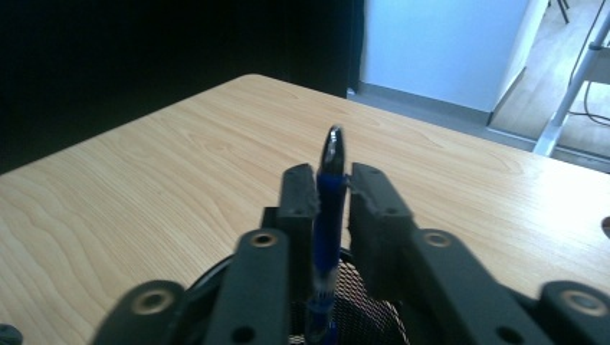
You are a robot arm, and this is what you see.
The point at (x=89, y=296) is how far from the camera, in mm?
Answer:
About 228 millimeters.
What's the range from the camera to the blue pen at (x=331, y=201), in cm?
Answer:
About 9.4 centimeters from the camera.
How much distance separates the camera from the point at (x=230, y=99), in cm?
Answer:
The camera is 49.6 centimeters from the point at (x=230, y=99).
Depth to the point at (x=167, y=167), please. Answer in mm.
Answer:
About 356 millimeters from the camera.
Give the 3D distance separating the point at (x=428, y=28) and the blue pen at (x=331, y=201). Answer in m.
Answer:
Somewhere around 1.669 meters.
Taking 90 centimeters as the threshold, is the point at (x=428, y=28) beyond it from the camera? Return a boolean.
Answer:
true
